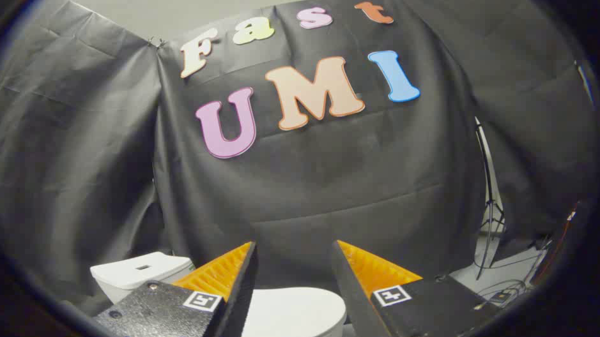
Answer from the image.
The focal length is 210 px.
- nearer to lens (point <311, 66> / point <281, 297>): point <281, 297>
- point <155, 36> z-depth (mm): 1013
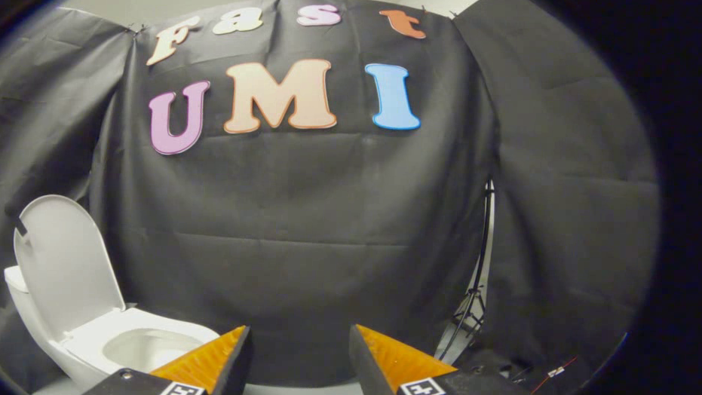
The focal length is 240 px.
- point <290, 139> z-depth (mm): 707
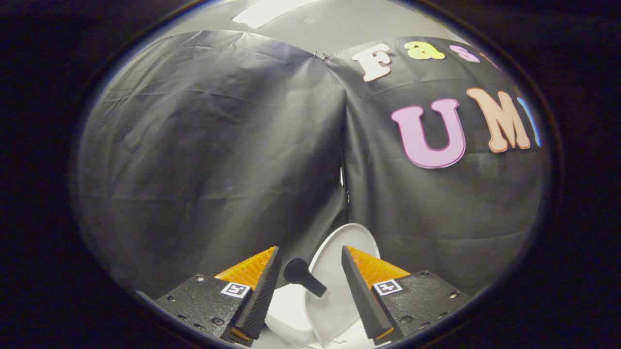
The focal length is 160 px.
- the black cloth booth wall at pixel <219, 145> z-depth (mm): 358
